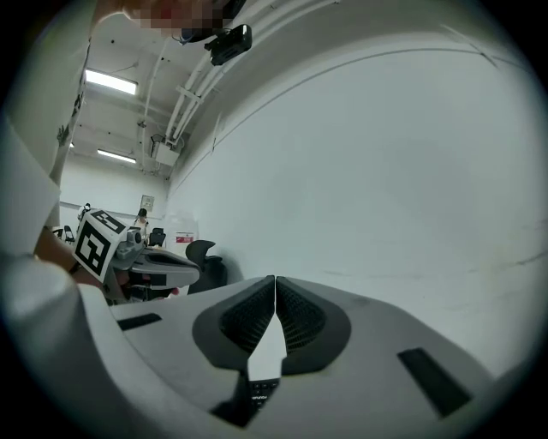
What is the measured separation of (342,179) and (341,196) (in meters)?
0.060

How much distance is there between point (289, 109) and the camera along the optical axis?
59.0 cm

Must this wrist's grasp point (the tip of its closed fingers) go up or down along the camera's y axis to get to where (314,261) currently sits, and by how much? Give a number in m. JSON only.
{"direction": "down", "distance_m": 0.101}

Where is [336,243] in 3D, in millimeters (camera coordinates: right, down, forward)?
(202, 86, 390)

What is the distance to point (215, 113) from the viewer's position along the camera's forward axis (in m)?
1.637

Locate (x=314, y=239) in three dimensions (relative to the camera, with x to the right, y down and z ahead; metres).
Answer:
(0.142, 0.079, 0.443)

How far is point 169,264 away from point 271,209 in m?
0.470

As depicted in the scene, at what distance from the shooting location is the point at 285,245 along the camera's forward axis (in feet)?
1.713

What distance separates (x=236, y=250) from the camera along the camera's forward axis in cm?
74.5

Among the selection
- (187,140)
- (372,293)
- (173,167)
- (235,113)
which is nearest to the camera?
(372,293)

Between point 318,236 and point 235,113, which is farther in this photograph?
point 235,113

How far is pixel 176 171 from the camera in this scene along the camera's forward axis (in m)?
3.341

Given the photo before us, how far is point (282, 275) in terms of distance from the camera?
0.512 metres

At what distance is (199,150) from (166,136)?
3.287 feet

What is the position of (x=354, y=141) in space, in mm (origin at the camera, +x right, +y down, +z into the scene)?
(281, -264, 372)

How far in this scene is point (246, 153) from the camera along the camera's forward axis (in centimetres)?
80.0

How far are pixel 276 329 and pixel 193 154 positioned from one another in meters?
2.761

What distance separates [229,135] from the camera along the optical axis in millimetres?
1038

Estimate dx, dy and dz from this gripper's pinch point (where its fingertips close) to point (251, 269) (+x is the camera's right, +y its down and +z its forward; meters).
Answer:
(-0.115, 0.221, 0.540)

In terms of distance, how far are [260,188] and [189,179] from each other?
1.774m

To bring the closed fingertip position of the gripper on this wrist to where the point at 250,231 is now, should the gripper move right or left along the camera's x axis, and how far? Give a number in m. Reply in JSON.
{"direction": "left", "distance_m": 0.121}

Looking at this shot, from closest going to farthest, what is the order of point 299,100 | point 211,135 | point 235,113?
1. point 299,100
2. point 235,113
3. point 211,135

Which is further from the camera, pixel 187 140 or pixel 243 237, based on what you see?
pixel 187 140

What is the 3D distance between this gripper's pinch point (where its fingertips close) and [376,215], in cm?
37.6

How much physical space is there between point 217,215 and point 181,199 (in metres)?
1.676

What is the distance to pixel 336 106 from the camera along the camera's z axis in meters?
0.416

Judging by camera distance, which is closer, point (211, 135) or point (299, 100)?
point (299, 100)
